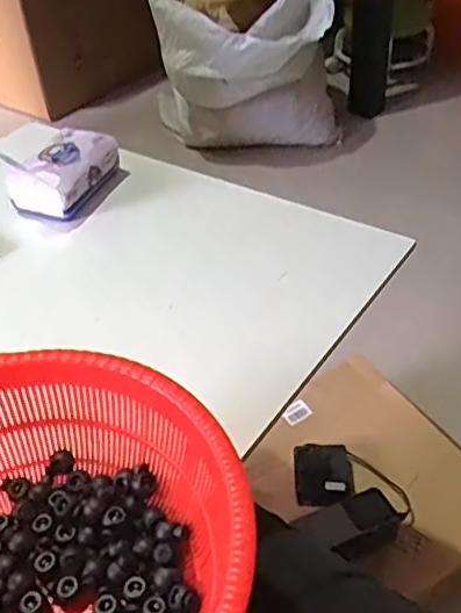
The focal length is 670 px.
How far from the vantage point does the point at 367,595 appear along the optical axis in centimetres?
45.1

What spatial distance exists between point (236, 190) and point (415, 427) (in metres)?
0.48

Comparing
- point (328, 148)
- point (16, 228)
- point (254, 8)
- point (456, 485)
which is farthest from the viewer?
point (328, 148)

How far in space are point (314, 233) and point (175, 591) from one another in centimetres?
38.9

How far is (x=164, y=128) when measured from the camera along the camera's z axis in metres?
1.76

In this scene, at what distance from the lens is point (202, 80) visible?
154.3 centimetres

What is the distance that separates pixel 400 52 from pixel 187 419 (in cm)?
175.9

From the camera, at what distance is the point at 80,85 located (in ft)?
5.83

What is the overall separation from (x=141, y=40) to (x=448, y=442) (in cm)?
116.4

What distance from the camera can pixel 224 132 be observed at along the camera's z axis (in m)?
1.67

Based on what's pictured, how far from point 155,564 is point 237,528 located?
0.08 meters

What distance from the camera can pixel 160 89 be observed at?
1664 mm

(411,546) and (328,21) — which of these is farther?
(328,21)

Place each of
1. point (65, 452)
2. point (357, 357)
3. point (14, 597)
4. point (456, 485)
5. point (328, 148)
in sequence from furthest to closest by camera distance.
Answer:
point (328, 148) → point (357, 357) → point (456, 485) → point (65, 452) → point (14, 597)

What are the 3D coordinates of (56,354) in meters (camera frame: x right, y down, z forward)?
(-0.104, 0.029, 0.394)

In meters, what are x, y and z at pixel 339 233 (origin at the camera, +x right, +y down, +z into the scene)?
(0.103, -0.069, 0.633)

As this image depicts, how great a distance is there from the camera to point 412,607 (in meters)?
0.44

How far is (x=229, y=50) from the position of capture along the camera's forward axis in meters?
1.45

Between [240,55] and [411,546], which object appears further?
[240,55]

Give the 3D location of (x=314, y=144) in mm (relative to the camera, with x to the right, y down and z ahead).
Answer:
(207, -402, 1660)

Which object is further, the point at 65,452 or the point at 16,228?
the point at 16,228

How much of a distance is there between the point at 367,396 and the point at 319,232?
41.8 centimetres

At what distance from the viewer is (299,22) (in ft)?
4.91
